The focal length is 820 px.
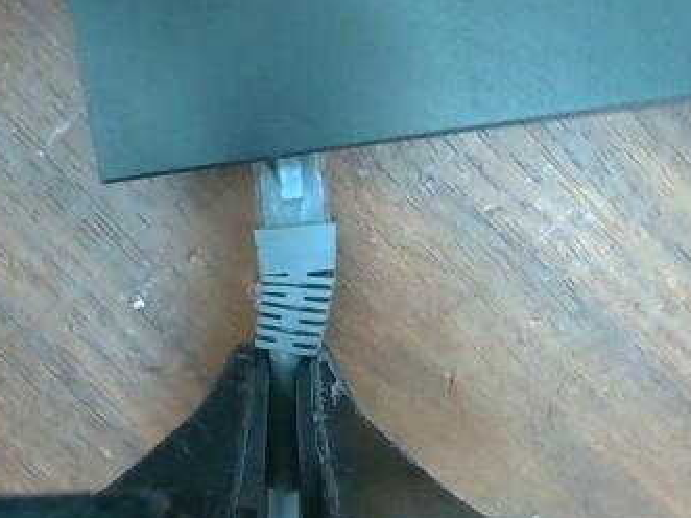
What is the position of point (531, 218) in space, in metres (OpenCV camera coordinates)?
(0.033, -0.007, 0.149)

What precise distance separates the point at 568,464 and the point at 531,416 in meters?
0.012

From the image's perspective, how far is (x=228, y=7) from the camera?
0.384ft

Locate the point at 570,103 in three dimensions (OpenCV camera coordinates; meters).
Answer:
(0.032, -0.022, 0.119)

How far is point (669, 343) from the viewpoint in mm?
154

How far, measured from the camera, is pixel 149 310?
0.489 ft

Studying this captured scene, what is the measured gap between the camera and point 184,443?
9.7cm

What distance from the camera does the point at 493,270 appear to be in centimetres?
15.0

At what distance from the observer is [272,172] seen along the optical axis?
5.09 inches

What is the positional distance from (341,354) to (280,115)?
0.051m

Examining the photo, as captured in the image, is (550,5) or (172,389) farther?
(172,389)

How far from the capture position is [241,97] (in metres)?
0.120

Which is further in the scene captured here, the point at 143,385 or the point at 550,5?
the point at 143,385

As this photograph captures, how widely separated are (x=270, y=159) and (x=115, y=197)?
37mm

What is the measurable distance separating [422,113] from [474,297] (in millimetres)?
44

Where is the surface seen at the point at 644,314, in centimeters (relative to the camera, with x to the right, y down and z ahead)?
(5.4, 1.0, 15.3)

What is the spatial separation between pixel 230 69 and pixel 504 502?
0.096 meters

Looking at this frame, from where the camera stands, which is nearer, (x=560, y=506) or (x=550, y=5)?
(x=550, y=5)

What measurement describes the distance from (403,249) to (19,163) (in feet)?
0.231

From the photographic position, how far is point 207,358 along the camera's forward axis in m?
0.151

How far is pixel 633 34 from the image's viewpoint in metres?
0.117
